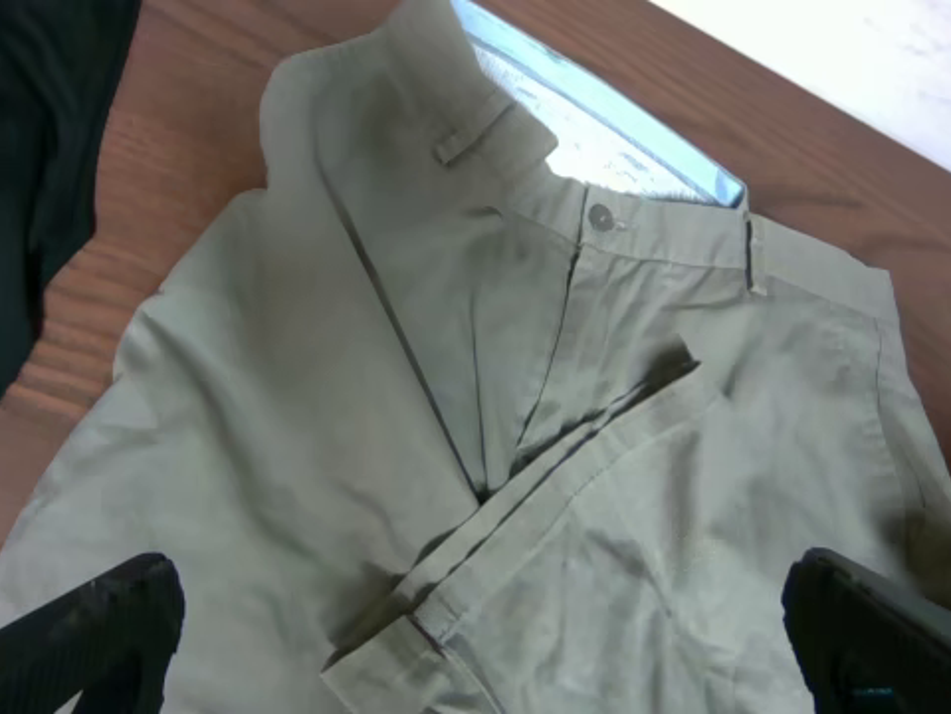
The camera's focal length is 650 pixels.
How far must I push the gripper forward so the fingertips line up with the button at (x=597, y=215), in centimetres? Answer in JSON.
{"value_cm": 28.3}

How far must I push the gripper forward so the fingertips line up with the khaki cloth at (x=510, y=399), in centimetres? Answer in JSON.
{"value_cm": 21.1}

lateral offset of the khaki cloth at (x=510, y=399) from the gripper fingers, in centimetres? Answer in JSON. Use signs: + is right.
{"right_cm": 1.2}

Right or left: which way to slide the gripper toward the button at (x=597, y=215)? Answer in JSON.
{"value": "right"}

